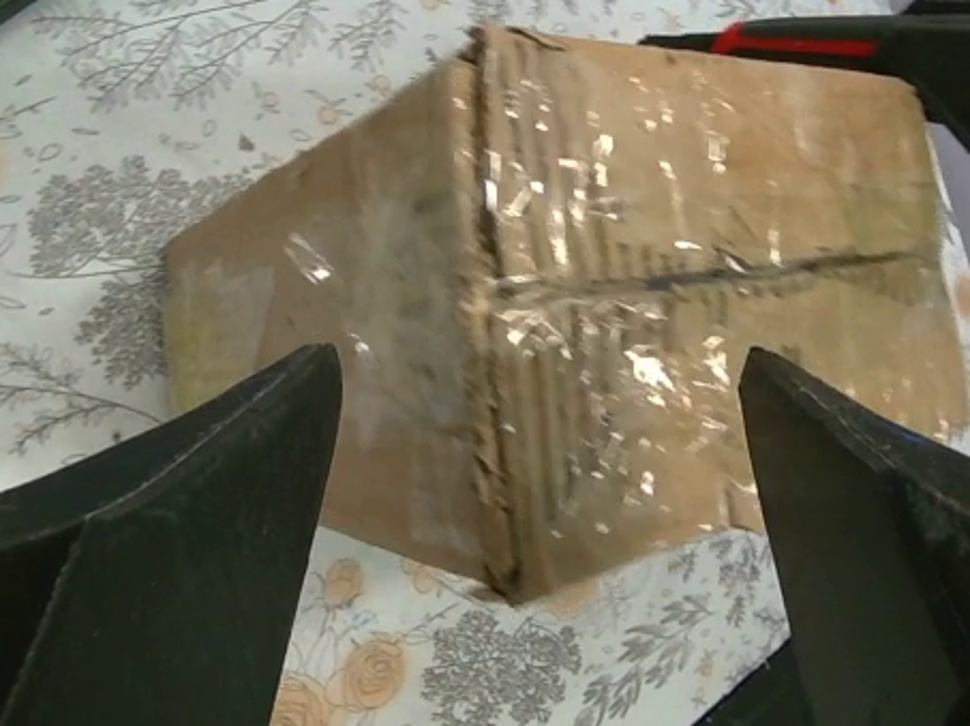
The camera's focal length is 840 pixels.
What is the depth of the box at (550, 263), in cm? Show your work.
Actual size: about 10.1 cm
Edges: (481, 29), (637, 553)
Apparent size = sqrt((637 - 481)^2 + (553 - 29)^2) = 547 px
Distance = focal length * actual size / apparent size = 840 * 10.1 / 547 = 15.5 cm
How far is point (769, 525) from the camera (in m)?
0.13
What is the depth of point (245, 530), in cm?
10.3
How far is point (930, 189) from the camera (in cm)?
24.0
